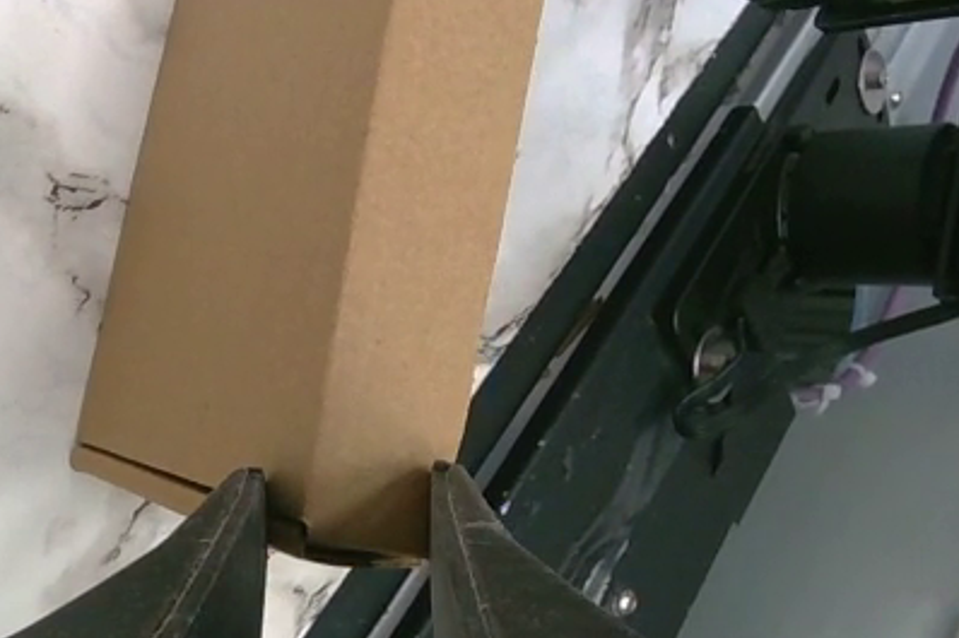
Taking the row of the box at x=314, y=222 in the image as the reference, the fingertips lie below it.
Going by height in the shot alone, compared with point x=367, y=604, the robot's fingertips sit higher.
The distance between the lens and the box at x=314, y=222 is 6 inches.
